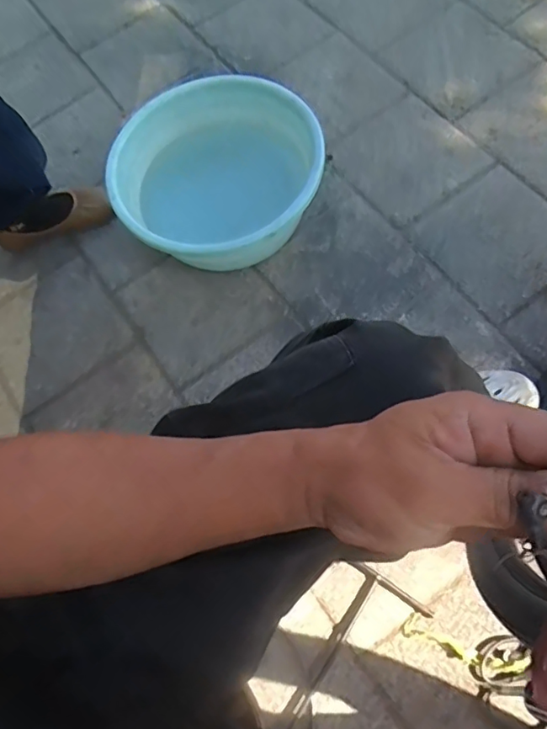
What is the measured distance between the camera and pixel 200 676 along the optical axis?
0.35 metres

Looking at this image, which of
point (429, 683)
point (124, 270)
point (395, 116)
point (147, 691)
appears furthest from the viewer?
point (395, 116)

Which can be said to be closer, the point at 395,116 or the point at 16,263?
the point at 16,263

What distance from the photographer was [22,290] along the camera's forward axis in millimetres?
944

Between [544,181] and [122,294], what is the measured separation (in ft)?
2.59

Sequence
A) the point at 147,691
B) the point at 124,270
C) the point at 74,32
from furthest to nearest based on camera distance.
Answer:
the point at 74,32
the point at 124,270
the point at 147,691

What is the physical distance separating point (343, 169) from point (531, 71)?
0.48 metres

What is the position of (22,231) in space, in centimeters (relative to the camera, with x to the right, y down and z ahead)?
(-42.6, -22.6, 92.2)

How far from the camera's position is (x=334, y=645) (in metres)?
0.71

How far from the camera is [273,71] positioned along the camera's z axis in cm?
116.7

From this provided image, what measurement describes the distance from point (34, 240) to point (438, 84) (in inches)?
33.75

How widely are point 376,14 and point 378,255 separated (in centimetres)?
70.4

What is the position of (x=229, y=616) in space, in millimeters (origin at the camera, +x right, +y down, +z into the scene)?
(-29, 168, 361)

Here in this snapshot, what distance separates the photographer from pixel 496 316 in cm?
88.3

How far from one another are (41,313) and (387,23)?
39.20 inches

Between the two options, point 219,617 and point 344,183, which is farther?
point 344,183

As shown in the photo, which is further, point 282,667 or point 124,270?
point 124,270

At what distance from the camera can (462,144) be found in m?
1.05

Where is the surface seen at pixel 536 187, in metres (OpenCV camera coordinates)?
(0.481, -0.324, 0.993)

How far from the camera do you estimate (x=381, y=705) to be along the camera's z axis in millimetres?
687

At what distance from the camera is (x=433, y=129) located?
1.08 m

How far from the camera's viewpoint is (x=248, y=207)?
3.151 feet

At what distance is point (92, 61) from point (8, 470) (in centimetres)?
121.6
